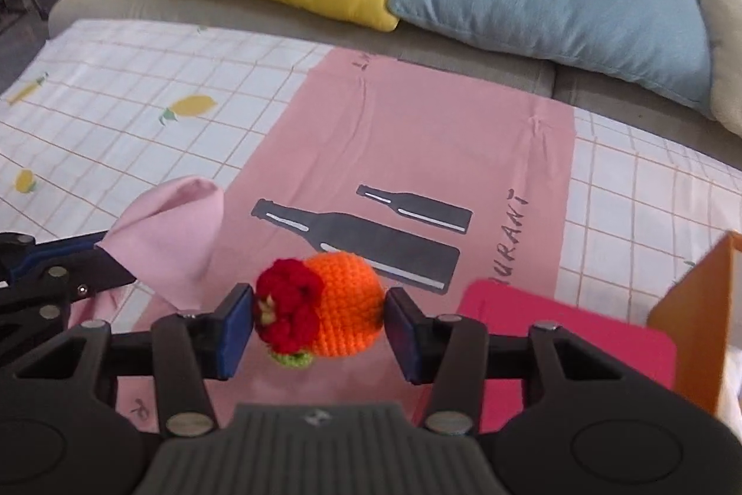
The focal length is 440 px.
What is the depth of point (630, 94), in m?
0.43
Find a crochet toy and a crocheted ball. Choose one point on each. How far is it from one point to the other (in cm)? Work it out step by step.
Crochet toy: pixel (322, 304), depth ≈ 13.2 cm
Crocheted ball: pixel (352, 296), depth ≈ 13.4 cm
Offset across the image ≈ 0.9 cm
Depth offset = 13.4 - 13.2 = 0.2 cm
Straight-line distance = sqrt(offset across the image^2 + depth offset^2) = sqrt(0.9^2 + 0.2^2) = 0.9 cm
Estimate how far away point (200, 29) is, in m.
0.59
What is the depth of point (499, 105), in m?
0.43
